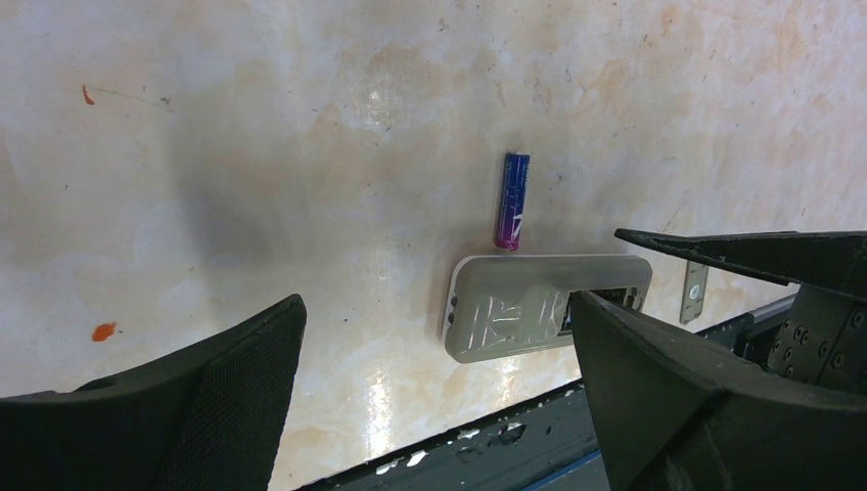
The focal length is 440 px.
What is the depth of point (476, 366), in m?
0.228
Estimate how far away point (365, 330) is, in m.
0.187
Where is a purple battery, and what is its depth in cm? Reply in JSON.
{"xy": [515, 168], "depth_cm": 19.1}
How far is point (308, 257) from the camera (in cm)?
16.4
